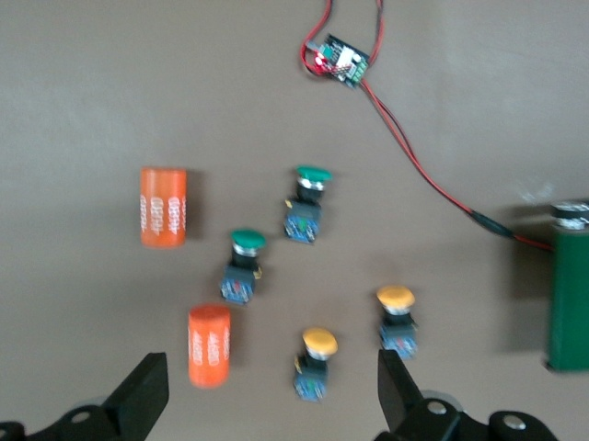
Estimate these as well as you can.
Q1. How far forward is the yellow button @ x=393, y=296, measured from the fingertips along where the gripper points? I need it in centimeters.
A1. about 23.5 cm

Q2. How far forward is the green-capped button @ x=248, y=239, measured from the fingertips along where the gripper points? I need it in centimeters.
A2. about 22.2 cm

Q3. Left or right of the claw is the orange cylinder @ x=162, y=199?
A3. left

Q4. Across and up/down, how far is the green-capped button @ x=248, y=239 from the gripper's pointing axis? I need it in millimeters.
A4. left 42 mm; up 27 mm

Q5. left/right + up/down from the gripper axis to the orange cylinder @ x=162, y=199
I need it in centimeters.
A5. left 12.7 cm; up 7.0 cm

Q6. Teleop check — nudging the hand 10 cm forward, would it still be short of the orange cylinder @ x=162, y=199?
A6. yes

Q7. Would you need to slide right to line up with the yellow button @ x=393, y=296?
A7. yes

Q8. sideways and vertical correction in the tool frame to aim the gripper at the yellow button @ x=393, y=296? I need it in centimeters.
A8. right 11.8 cm; down 3.9 cm

